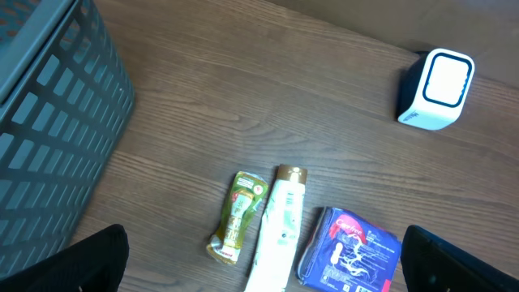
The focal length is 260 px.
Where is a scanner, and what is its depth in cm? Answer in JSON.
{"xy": [435, 89], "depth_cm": 45.1}
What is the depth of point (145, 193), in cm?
42.7
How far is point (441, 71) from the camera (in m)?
0.449
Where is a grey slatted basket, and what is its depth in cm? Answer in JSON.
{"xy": [49, 122], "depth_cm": 24.1}
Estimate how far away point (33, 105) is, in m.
0.215
